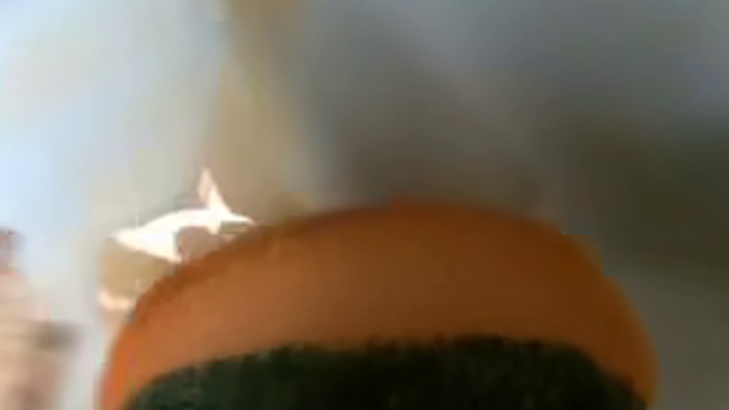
What's the range from the camera to pixel <671, 358> (meters)?

0.117

how far is it pixel <634, 320> to pixel <655, 163>
Give it in meters.

0.022

Find the depth of pixel <490, 6>. Give it in meters.

0.095

Please report the distance between the lens and pixel <270, 224>. Give it in meters.

0.097

For this image, is pixel <634, 320> less than 0.15 m away from the camera?

Yes

What's the depth to pixel <389, 86> (meters)?

0.096

Roughly how far is pixel <270, 224> from pixel <671, 358> in the actual scene (meters)?

0.060

Say the depth of pixel <254, 107>. Give it in meters.

0.093

